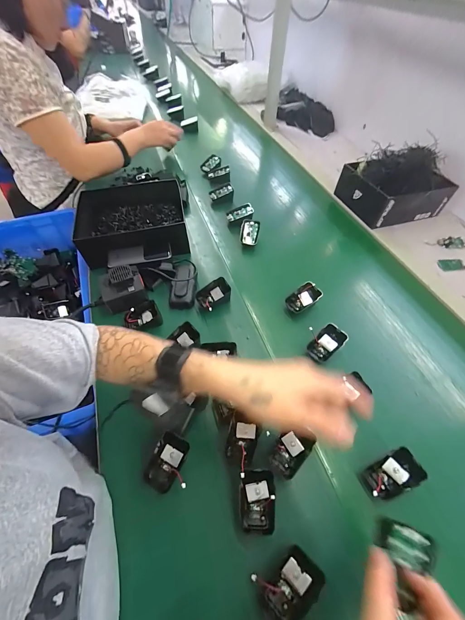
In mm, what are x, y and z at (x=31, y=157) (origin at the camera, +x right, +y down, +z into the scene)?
(-568, -430, 746)

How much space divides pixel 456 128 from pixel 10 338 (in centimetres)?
140.1

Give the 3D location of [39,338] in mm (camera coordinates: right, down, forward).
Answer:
(-194, 28, 266)

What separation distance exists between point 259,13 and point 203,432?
227.0cm

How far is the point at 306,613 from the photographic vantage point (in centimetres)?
27.1

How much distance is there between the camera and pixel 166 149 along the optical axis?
2.951ft

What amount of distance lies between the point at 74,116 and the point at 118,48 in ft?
5.960

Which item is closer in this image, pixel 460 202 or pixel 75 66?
pixel 460 202

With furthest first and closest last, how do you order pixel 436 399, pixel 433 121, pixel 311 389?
pixel 433 121 → pixel 436 399 → pixel 311 389

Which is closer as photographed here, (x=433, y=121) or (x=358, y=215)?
(x=358, y=215)

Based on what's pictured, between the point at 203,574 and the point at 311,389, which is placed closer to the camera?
the point at 311,389

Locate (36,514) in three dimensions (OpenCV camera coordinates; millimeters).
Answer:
(-143, 149, 193)

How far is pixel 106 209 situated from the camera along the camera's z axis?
26.48 inches

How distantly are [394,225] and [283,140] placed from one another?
684 millimetres

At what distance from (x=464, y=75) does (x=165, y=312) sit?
1.199 metres

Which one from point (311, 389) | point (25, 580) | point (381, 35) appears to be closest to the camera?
point (25, 580)

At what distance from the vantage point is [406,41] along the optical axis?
0.858 meters

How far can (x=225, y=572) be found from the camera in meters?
0.307

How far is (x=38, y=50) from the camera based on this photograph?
2.219 feet

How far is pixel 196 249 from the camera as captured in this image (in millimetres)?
641

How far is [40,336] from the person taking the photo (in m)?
0.269

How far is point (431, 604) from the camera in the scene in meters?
0.218

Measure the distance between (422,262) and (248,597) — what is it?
720mm
